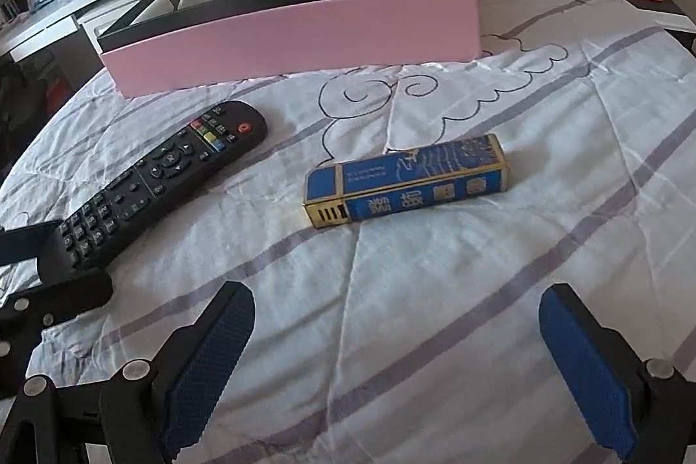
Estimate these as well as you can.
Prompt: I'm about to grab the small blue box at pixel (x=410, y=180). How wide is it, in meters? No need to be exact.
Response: Around 0.02 m, I'd say.

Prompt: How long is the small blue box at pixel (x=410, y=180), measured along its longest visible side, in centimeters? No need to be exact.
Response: I'd guess 8 cm.

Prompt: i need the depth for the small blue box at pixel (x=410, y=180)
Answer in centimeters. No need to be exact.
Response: About 15 cm.

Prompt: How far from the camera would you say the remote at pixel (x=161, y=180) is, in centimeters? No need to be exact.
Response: About 17 cm from the camera.

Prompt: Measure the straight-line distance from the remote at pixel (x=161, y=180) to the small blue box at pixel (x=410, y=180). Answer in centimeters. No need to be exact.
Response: Best guess: 12 cm.

